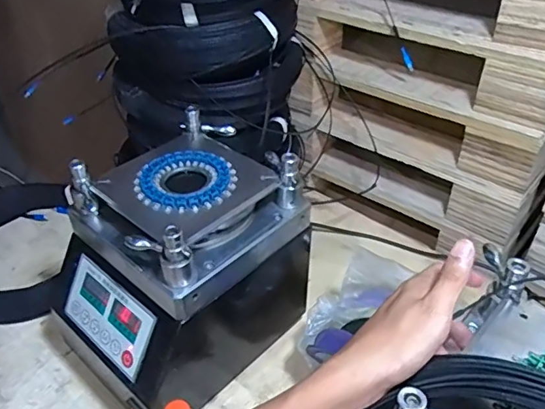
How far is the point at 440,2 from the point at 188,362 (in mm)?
761

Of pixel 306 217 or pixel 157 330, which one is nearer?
pixel 157 330

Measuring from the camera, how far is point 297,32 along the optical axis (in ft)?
3.24

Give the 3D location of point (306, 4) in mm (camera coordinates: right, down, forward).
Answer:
(65, -381, 980)

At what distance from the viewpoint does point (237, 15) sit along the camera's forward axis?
81.5cm

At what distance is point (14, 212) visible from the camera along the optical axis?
3.162ft

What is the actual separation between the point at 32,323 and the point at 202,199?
1.340ft

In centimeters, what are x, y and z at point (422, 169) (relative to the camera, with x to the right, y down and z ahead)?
(28.5, -6.6, 97.6)

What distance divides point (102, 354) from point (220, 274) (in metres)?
0.19

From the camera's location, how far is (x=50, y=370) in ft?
2.32

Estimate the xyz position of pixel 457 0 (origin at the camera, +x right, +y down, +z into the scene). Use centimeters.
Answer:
(32.8, -36.2, 92.2)

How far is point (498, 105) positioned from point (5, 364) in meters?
0.84

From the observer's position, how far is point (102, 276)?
2.023ft

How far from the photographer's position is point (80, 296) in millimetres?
630

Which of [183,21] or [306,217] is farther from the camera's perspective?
[183,21]

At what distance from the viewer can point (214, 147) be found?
0.70 metres

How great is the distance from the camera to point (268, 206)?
0.61 meters

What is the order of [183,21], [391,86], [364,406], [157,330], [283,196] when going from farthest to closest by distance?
[391,86] > [183,21] > [283,196] > [157,330] > [364,406]

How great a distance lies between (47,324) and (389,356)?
24.10 inches

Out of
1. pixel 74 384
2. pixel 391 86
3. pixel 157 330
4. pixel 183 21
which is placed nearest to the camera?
pixel 157 330

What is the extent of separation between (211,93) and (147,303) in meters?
0.41

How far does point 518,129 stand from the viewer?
824mm

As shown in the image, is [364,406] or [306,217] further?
[306,217]
